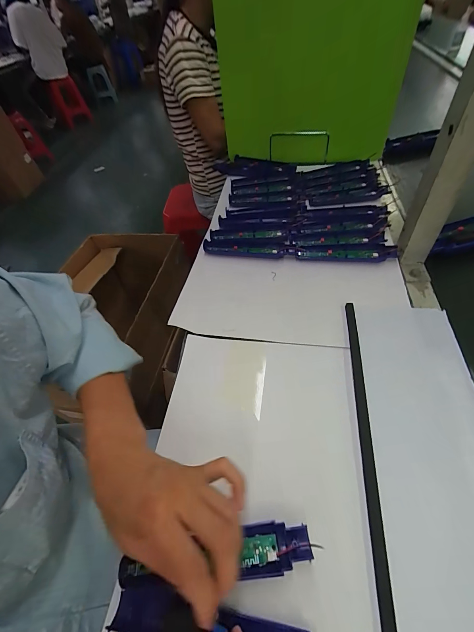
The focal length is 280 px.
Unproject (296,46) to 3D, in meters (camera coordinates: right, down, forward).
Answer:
(0.108, -0.486, 0.505)

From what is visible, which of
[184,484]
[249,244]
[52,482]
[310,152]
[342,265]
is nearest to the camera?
[184,484]

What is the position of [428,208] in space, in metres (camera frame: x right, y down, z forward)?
(0.286, -0.161, 0.418)

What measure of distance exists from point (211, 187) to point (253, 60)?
59.6 centimetres

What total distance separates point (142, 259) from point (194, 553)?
3.559 feet

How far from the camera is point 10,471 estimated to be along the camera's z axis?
240 mm

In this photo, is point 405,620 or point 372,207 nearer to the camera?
point 405,620

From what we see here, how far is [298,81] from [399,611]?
2.835ft

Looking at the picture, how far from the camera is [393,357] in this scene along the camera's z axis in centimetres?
38.1

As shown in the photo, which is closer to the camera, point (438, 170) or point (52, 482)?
point (52, 482)

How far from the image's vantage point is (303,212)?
23.36 inches

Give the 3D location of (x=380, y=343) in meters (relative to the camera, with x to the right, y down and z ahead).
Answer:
(0.203, 0.039, 0.396)

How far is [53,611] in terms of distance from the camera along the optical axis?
277 mm

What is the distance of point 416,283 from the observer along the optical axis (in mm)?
470

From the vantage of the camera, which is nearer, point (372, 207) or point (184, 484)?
point (184, 484)

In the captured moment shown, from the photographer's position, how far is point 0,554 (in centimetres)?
23.0

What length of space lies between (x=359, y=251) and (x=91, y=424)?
0.490m

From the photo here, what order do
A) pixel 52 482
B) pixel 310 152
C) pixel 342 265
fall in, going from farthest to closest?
pixel 310 152, pixel 342 265, pixel 52 482

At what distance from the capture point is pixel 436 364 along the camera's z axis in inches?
14.37

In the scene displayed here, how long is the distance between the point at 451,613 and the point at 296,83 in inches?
34.02

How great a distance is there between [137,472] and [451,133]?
51.4cm

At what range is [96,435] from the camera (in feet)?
0.870

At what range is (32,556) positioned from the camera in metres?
0.259
